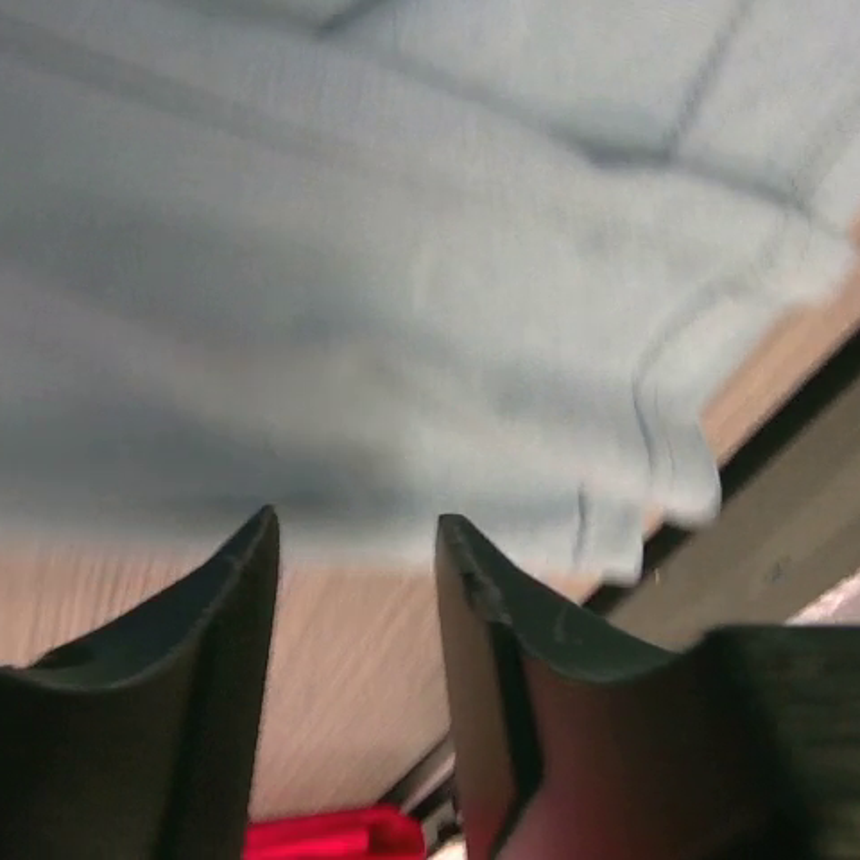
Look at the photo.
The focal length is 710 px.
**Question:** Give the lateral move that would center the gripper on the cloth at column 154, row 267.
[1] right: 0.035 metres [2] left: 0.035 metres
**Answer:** [2] left: 0.035 metres

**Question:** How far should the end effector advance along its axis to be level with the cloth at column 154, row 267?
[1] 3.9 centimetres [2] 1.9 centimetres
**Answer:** [2] 1.9 centimetres

